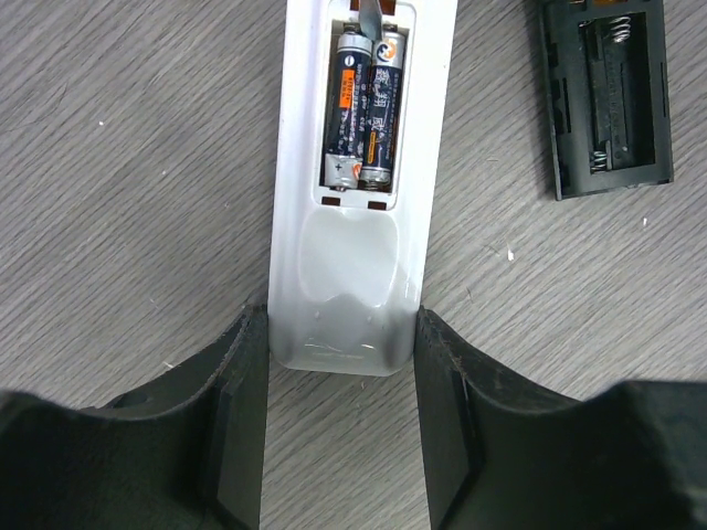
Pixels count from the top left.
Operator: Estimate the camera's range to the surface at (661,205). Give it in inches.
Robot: approximately 6.0 in
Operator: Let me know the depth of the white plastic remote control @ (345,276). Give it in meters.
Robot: approximately 0.133 m
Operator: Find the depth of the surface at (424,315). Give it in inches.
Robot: approximately 5.3 in
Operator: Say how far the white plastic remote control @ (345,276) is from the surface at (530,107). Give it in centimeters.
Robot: approximately 8.6 cm
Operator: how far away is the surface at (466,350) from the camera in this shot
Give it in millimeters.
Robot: approximately 103 mm
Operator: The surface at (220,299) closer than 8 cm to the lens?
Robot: nope
